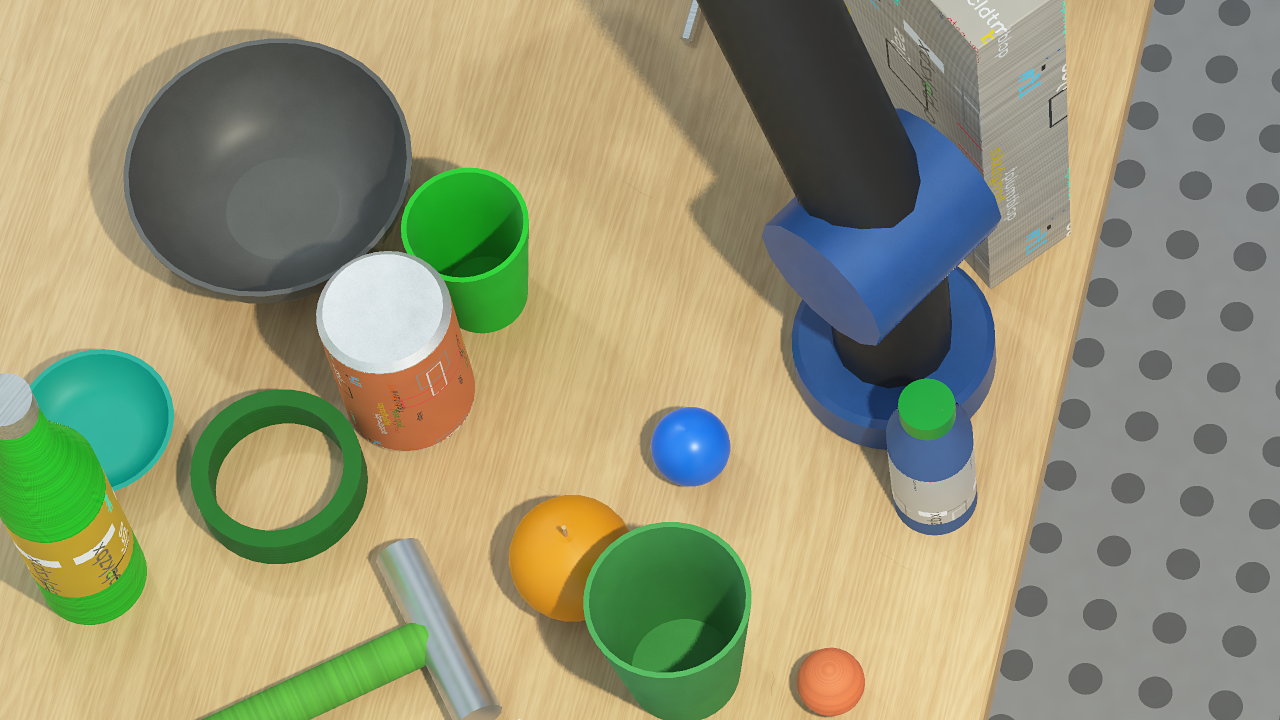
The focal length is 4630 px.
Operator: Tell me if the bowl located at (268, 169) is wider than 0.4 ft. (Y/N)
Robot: Y
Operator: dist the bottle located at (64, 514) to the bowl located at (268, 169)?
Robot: 1.0 ft
